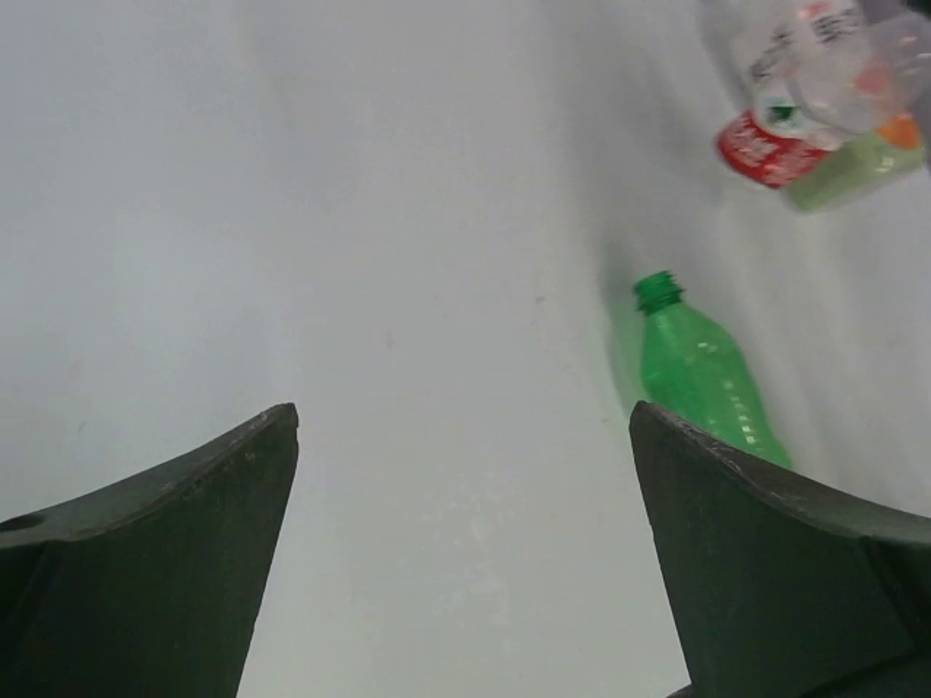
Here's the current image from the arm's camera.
Measured directly from the gripper's fingertips, is the small green bottle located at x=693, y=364 more than 350mm away? Answer yes or no.
=> No.
Is the hand placed to the right of the green cap located at x=658, y=290? Answer yes or no.
=> No.
